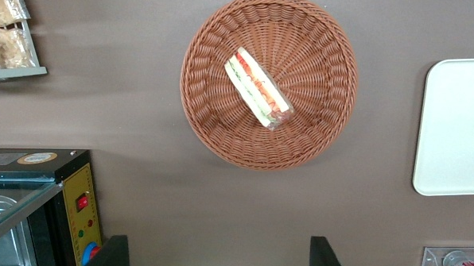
(1) Is the strip of image to the left of the round reddish-brown wicker basket at (322, 43) narrower than the strip to its right?
[A] no [B] yes
Solution: A
(2) In normalised coordinates running from -1 at the left edge to +1 at the right edge, is the round reddish-brown wicker basket at (322, 43)'s horizontal coordinate positive or negative?
[A] positive [B] negative
Solution: A
